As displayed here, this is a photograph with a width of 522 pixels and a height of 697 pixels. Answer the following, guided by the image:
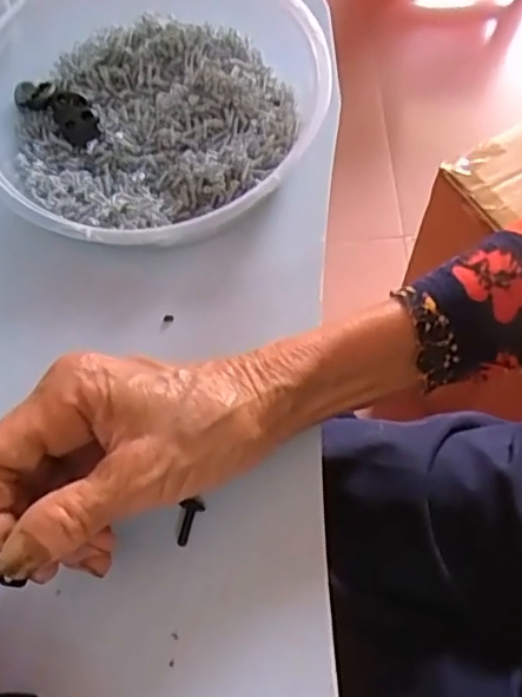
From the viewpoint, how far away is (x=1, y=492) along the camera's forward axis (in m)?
0.240

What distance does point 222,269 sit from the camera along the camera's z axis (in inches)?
13.32

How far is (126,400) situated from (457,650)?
0.291 m

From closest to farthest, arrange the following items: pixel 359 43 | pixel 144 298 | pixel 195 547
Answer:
pixel 195 547
pixel 144 298
pixel 359 43

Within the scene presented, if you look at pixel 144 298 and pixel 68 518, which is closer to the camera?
pixel 68 518

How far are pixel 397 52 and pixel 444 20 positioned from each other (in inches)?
4.70

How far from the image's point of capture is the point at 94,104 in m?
0.373

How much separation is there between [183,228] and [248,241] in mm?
46

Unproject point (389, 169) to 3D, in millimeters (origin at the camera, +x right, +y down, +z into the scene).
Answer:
(239, -334, 1220)

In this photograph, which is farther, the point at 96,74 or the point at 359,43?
the point at 359,43

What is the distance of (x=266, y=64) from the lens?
38.4 centimetres

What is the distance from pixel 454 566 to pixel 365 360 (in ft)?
0.674

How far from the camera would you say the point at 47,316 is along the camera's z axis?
339mm

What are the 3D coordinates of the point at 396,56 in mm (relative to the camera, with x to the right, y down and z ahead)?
(314, -679, 1517)

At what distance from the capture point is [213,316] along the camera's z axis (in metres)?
0.333

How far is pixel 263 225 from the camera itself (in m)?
0.343

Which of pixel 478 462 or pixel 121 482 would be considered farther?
pixel 478 462

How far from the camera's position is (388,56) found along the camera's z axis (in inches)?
59.89

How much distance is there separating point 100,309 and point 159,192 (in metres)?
0.070

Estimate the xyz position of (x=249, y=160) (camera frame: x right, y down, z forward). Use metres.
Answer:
(-0.006, -0.097, 0.339)

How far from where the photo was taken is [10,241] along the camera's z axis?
353 mm

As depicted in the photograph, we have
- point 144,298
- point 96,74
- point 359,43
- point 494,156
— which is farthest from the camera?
point 359,43

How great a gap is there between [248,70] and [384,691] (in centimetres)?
38.1
